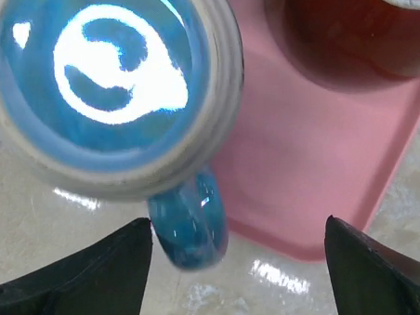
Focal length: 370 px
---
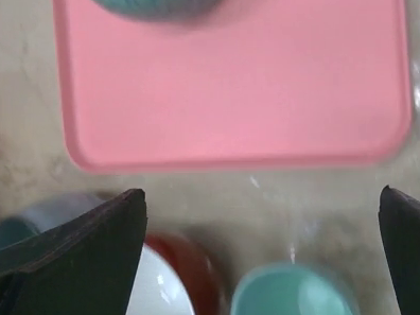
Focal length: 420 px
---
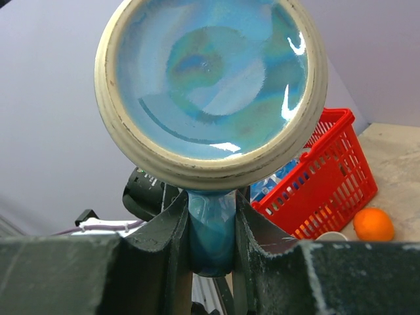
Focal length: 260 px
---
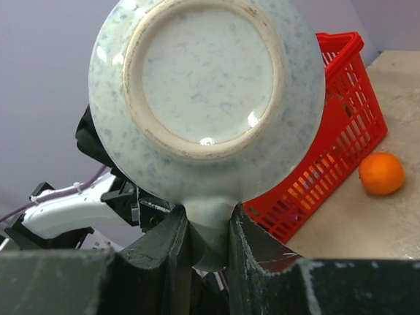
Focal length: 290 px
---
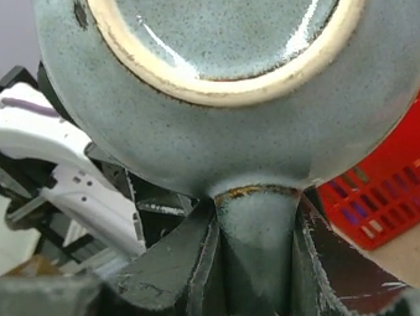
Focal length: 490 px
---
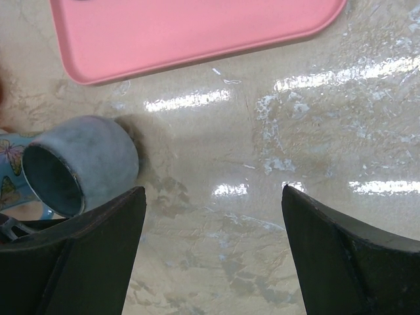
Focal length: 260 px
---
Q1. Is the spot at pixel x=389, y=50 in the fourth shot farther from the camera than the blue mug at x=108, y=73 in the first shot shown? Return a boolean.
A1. True

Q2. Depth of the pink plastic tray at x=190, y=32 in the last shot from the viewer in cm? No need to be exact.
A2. 25 cm

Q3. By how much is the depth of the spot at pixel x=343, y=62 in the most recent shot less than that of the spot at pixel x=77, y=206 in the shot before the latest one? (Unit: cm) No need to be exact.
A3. 35 cm

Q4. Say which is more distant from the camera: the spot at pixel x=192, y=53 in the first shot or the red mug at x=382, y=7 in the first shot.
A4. The red mug at x=382, y=7 in the first shot

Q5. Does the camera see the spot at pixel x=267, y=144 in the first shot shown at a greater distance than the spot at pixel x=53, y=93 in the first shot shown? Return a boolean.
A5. True

